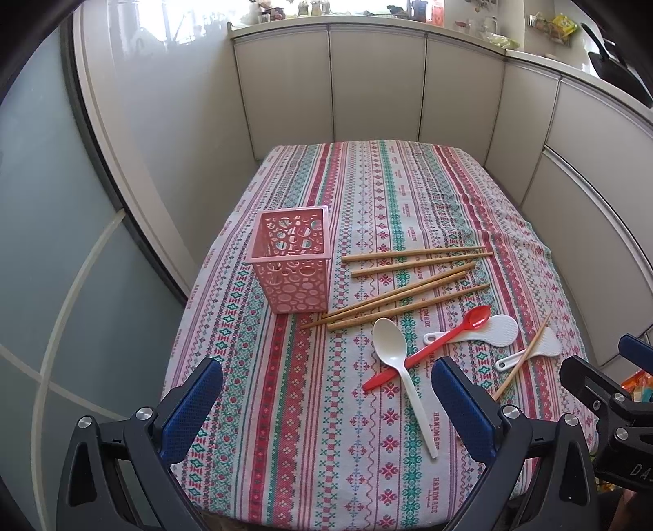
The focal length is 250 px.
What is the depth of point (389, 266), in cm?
33.5
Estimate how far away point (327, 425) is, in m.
0.23
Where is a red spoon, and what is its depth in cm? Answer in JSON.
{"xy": [444, 339], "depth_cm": 26.6}
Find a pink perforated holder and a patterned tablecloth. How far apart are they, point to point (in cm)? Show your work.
Pink perforated holder: at (291, 261), depth ≈ 22.5 cm
Patterned tablecloth: at (367, 196), depth ≈ 45.9 cm
Gap across the image ≈ 18.7 cm
Depth gap = 45.9 − 22.5 = 23.4 cm
Distance = √(gap across the image² + depth gap²) = √(18.7² + 23.4²) = 30.0 cm
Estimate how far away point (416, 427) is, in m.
0.22
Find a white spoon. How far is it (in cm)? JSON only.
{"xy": [398, 367], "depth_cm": 24.8}
